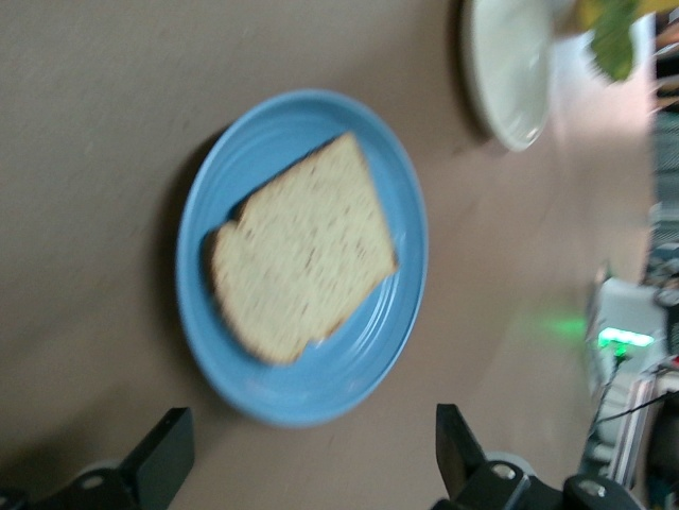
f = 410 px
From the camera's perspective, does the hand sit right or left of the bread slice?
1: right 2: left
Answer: 1: right
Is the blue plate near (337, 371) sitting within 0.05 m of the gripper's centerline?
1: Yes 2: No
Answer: 1: Yes
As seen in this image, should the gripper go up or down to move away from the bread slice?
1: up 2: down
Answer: 2: down
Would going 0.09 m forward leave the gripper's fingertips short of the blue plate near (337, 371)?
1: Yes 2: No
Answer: 1: Yes
